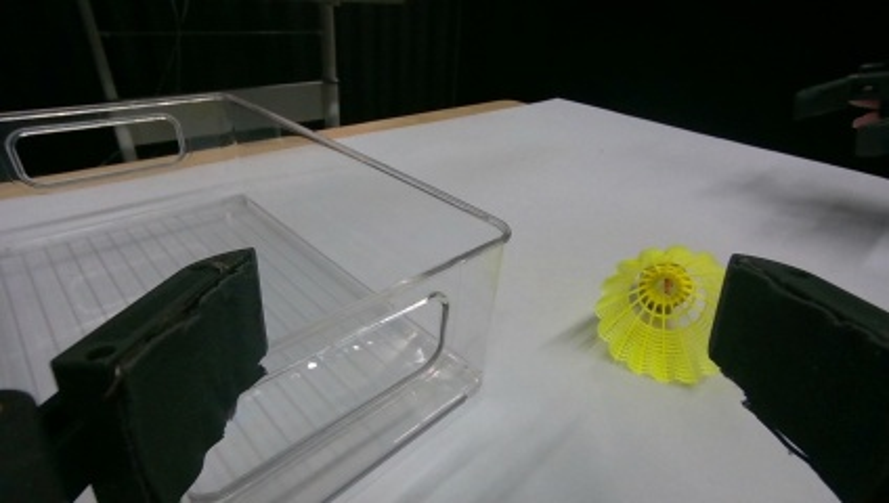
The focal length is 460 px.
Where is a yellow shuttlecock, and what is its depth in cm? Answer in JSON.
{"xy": [655, 307], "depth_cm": 23.0}
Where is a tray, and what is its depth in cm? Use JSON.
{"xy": [372, 254], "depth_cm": 23.9}
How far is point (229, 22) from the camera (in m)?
1.22
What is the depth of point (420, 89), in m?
1.54
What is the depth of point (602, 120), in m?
0.62
